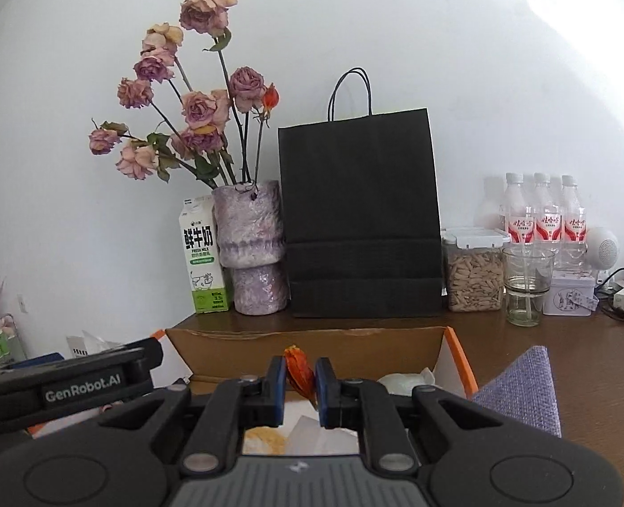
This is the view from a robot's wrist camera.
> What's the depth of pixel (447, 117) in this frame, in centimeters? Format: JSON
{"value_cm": 54.5}
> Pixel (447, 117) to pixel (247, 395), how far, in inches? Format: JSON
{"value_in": 23.9}
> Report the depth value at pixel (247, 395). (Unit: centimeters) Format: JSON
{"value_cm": 9.3}
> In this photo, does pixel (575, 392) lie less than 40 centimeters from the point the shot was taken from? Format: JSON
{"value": true}
